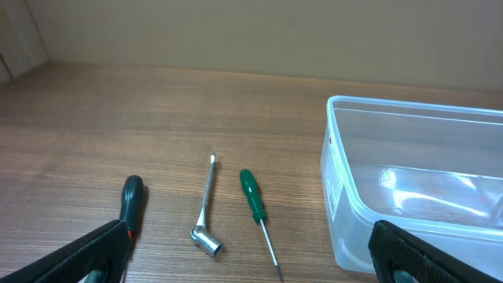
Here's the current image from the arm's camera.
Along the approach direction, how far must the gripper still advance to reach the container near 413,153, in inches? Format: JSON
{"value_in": 8.7}
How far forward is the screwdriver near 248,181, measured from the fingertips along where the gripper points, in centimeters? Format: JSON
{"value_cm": 18.7}
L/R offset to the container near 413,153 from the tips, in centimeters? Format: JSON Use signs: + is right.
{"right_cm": 21.1}
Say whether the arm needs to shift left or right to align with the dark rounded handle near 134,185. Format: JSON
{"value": "left"}
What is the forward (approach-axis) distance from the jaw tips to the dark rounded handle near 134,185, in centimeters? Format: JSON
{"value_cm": 16.3}
